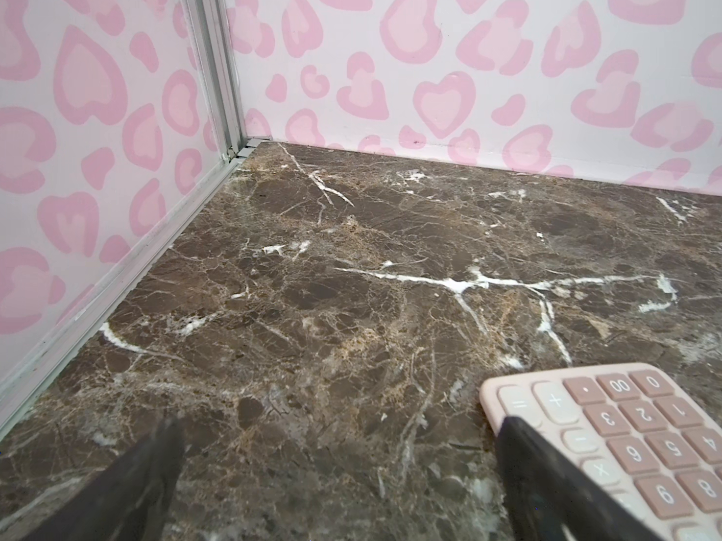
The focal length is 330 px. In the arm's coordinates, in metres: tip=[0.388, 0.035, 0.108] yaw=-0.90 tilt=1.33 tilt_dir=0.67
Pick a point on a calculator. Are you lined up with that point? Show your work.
Calculator: pixel (675, 452)
Going straight down, the gripper lands at: (333, 528)
Error right in the picture: about 0.170 m
Error up in the picture: about 0.023 m
Picture right, in the arm's axes = (cos(yaw), sin(yaw)) = (cos(-0.90), sin(-0.90)) = (0.622, -0.783)
Picture up, in the arm's axes = (-sin(yaw), cos(yaw)) = (0.783, 0.622)
Move = error right * picture right + error up * picture up = 0.170 * (0.622, -0.783) + 0.023 * (0.783, 0.622) = (0.124, -0.119) m
Goal = tip + move = (0.388, 0.035) + (0.124, -0.119) = (0.512, -0.084) m
Length of the move = sqrt(0.124^2 + (-0.119)^2) = 0.172 m
Lined up (within 0.02 m)? 0.172 >= 0.02, so no
